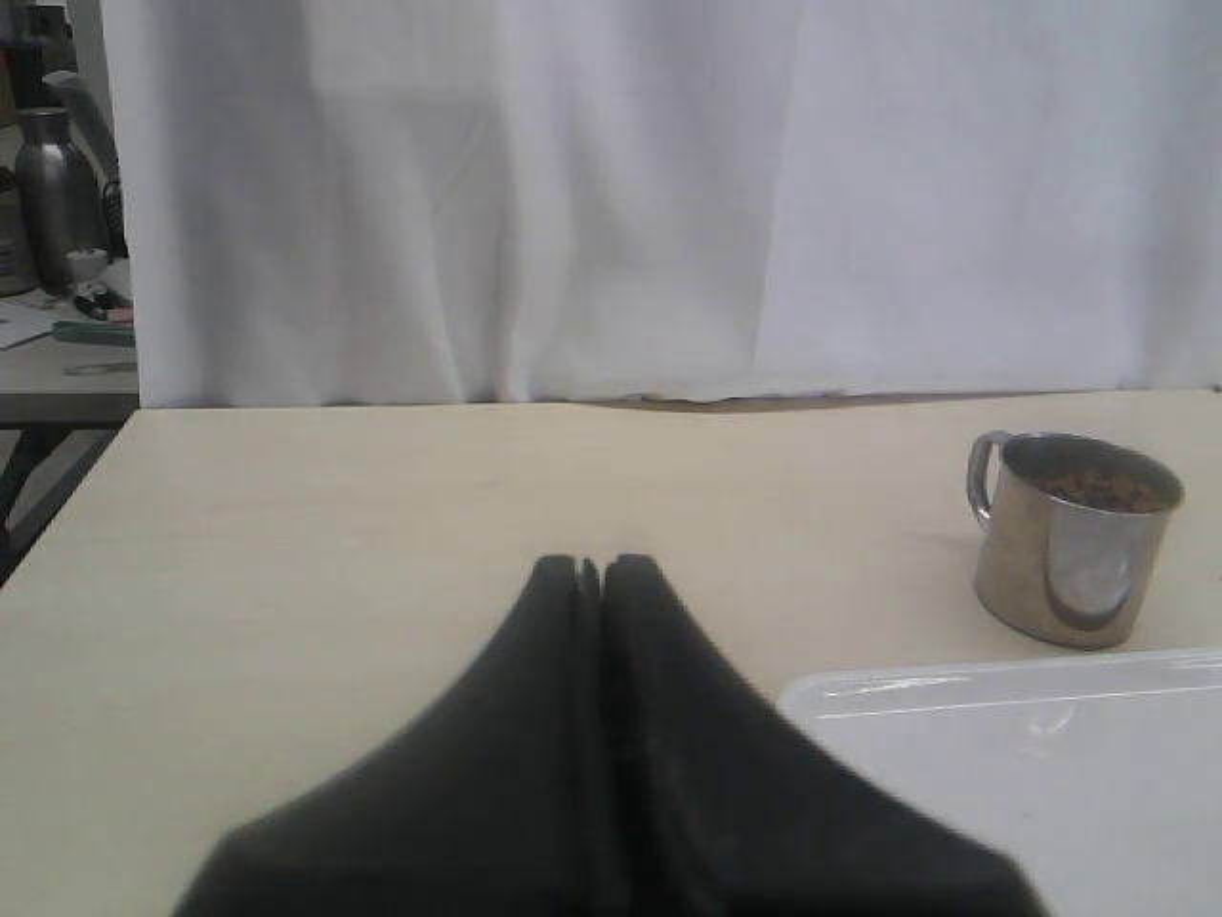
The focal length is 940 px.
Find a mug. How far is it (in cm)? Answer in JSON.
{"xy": [1075, 516], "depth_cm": 43.6}
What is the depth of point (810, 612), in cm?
47.9
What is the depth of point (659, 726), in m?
0.076
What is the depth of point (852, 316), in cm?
68.6
